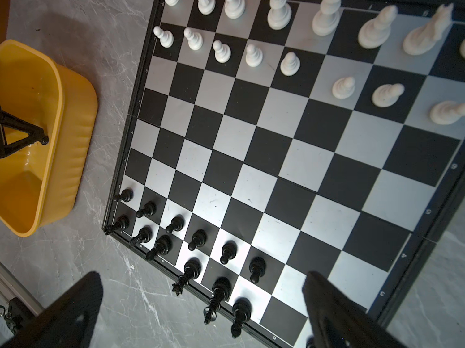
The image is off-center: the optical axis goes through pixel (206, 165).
**Question:** Roughly where is the black chessman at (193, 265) relative to the camera, in cm? Use x right, y down, z forward for the axes and give x, y, z.
**Answer:** (-1.0, 10.9, 23.8)

**Question:** Give the black pawn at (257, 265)'s coordinates in the camera frame, in cm, with axes x right, y down, z forward.
**Answer:** (5.5, 9.6, 20.9)

